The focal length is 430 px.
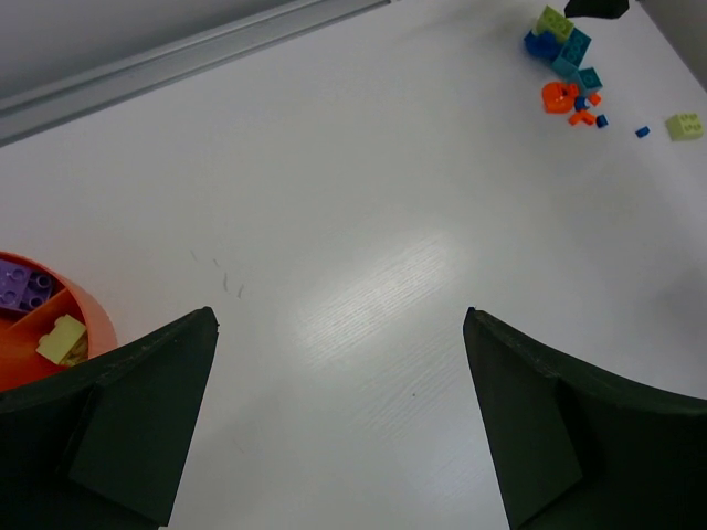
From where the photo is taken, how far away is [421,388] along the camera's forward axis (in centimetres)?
43.6

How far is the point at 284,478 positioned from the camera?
0.387 meters

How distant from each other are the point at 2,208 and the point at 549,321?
0.560 metres

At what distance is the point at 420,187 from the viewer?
493 millimetres

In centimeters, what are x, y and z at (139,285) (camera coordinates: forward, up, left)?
(39.8, -1.9, 20.2)

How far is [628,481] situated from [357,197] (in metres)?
0.424

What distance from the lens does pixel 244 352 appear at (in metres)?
0.406

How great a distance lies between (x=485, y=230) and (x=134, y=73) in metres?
0.418

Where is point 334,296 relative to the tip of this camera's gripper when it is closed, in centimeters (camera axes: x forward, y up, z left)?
(28.9, -1.3, 1.7)

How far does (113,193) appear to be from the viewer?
0.413m

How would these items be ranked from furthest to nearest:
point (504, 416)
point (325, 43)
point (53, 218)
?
1. point (325, 43)
2. point (53, 218)
3. point (504, 416)

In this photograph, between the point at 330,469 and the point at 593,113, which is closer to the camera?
the point at 330,469

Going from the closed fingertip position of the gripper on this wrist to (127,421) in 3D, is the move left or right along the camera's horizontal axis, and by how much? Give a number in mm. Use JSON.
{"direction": "left", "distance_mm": 43}

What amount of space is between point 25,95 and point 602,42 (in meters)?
0.730

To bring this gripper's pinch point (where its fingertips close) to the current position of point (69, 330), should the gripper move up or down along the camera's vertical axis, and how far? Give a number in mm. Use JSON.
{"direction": "down", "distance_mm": 29}

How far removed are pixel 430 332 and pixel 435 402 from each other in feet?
0.229

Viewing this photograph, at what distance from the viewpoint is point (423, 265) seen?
0.470 metres

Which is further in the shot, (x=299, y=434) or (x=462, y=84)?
(x=462, y=84)

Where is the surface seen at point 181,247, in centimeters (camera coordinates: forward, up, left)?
(41.5, 1.7, 16.9)

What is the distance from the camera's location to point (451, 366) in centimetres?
44.9

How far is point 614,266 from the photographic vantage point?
53.0 centimetres

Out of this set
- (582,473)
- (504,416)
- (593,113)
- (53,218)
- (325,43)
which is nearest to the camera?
(582,473)

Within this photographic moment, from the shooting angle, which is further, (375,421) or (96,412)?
(375,421)

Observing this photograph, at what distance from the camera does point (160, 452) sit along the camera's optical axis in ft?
0.353

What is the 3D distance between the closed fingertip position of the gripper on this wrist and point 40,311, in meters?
0.267

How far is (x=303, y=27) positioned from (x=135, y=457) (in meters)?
0.527

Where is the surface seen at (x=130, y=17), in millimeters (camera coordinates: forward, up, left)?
(424, 246, 225)
